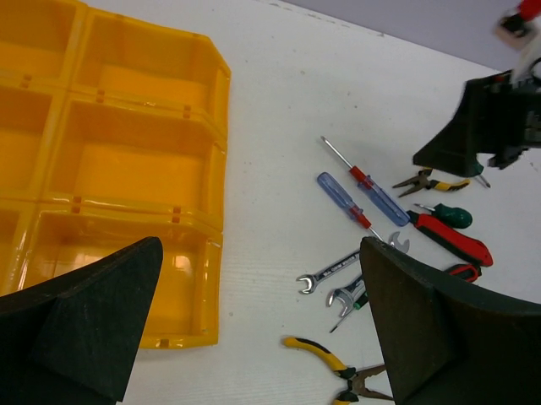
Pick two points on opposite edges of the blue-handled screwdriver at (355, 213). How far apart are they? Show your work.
Real span ≈ 12.1 cm
Opposite edges: (320, 174), (375, 235)
Apparent span = √((375 − 320)² + (235 − 174)²) = 82 px
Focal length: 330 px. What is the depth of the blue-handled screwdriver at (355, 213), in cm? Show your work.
Distance = focal length × real span ÷ apparent span = 330 × 12.1 ÷ 82 = 48.7 cm
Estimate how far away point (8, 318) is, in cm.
6.5
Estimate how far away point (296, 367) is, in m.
0.383
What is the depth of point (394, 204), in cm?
50.0
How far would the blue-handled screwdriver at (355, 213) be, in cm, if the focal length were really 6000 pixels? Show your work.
Distance = focal length × real span ÷ apparent span = 6000 × 12.1 ÷ 82 = 885.4 cm
